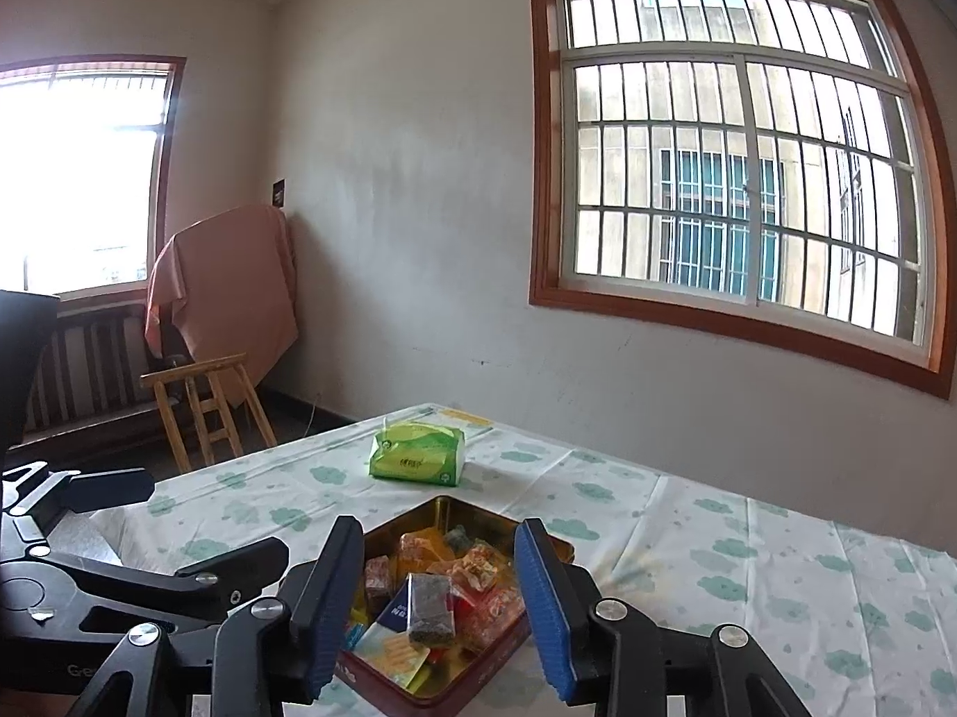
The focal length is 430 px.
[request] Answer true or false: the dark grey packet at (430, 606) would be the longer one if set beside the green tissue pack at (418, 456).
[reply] false
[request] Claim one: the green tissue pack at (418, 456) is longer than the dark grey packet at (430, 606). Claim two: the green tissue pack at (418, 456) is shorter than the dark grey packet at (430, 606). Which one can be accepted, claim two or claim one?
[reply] claim one
